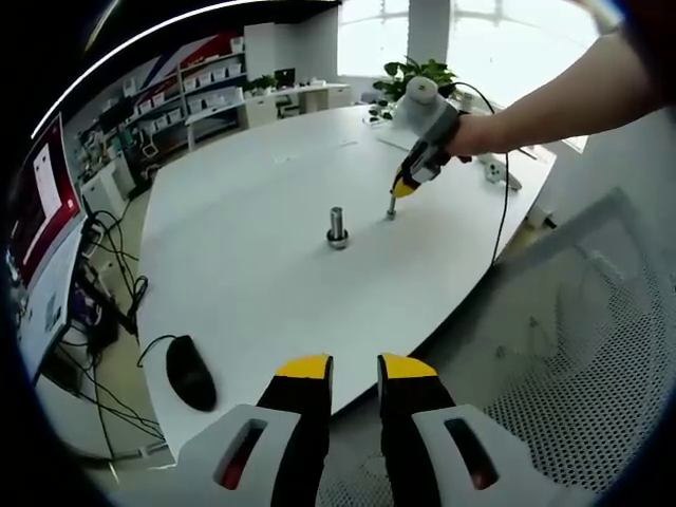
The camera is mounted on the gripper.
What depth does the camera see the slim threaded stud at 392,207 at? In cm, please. Approximately 40.5 cm
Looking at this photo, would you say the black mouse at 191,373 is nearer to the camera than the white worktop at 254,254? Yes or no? Yes
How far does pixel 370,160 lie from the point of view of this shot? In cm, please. Approximately 60.1 cm
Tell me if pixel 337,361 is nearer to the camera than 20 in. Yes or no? Yes
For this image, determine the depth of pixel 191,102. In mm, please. Approximately 3081 mm
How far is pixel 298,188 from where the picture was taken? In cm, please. Approximately 49.3 cm
